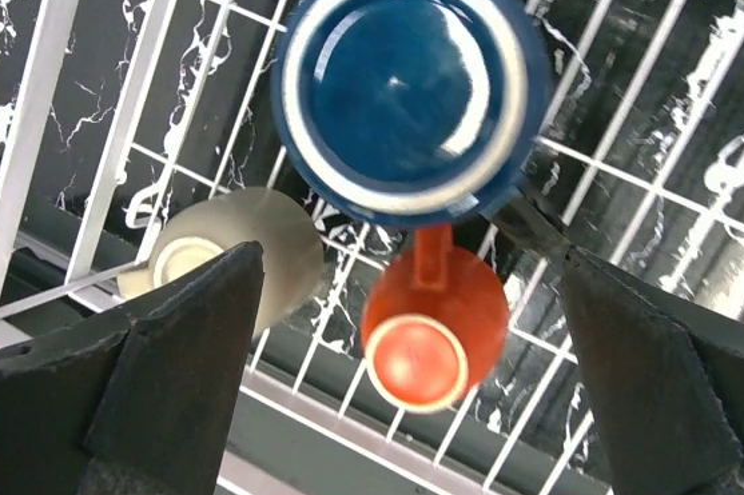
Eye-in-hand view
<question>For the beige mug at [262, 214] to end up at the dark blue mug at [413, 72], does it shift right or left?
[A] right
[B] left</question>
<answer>A</answer>
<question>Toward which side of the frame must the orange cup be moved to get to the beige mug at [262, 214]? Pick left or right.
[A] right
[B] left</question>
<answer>B</answer>
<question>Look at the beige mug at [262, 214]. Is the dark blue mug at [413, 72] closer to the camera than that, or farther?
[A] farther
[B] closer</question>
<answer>B</answer>
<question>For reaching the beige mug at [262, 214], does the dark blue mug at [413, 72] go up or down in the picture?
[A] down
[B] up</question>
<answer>A</answer>
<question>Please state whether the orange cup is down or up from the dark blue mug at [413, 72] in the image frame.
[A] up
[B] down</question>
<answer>B</answer>
